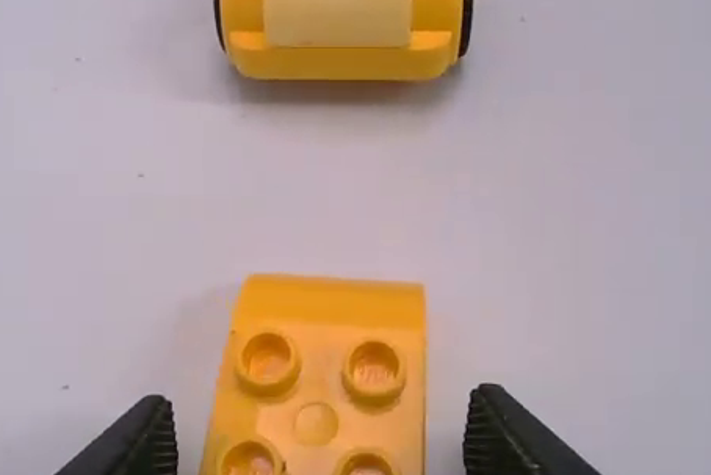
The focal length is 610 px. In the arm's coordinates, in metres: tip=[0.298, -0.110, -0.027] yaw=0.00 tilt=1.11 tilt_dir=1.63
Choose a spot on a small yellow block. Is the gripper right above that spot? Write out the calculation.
Small yellow block: pixel (312, 449)
Going straight down, the gripper lands at: (320, 424)
Gap right in the image ≈ -0.001 m
Gap up in the image ≈ -0.006 m
Image right, in the arm's axes = (cos(yaw), sin(yaw)) = (cos(0.00), sin(0.00)) = (1.000, 0.000)
Image up, in the arm's axes = (-sin(yaw), cos(yaw)) = (0.000, 1.000)
Move = gap right × image right + gap up × image up = -0.001 × (1.000, 0.000) + (-0.006) × (0.000, 1.000) = (-0.001, -0.006) m
New position = tip + move = (0.298, -0.110) + (-0.001, -0.006) = (0.297, -0.116) m
Length of the move = √((-0.001)² + (-0.006)²) = 0.006 m
Lined up (within 0.02 m)? 0.006 < 0.02, so yes
